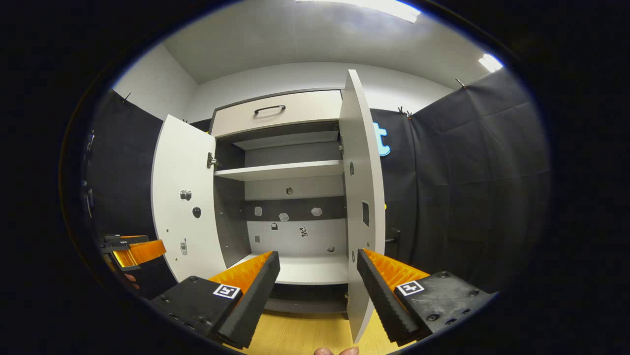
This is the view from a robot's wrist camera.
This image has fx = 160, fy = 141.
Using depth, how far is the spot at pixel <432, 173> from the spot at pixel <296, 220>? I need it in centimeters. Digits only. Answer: 85.0
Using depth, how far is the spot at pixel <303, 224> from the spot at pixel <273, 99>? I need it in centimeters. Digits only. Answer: 58.4
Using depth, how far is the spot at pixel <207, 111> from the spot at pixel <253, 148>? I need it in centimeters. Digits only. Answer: 128.5
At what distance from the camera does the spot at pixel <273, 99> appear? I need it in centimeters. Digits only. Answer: 46.2
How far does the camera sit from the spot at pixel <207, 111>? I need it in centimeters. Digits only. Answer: 127.5
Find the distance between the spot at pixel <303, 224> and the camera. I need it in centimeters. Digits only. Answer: 68.6
